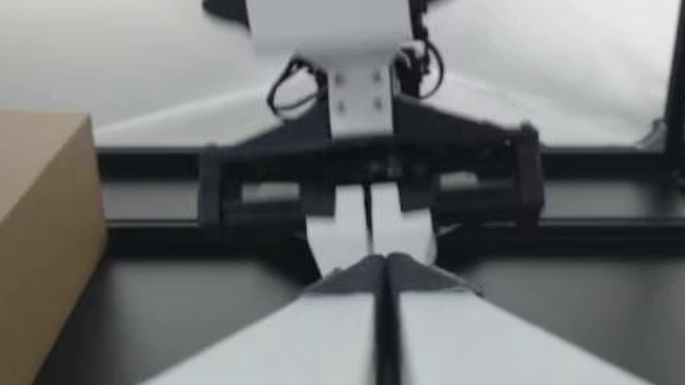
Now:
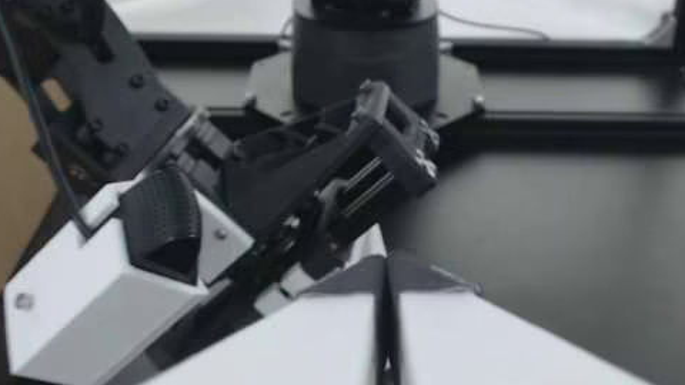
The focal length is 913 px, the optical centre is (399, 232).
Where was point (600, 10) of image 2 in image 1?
[594, 116]
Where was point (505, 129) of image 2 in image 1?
[506, 234]
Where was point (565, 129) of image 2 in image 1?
[564, 233]
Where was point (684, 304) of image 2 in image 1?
out of view
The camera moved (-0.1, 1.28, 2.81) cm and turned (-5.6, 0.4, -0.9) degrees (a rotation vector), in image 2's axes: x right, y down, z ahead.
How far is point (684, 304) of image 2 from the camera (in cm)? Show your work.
In image 1: out of view, so can't triangulate
Depth by eye ≈ 57.1 cm
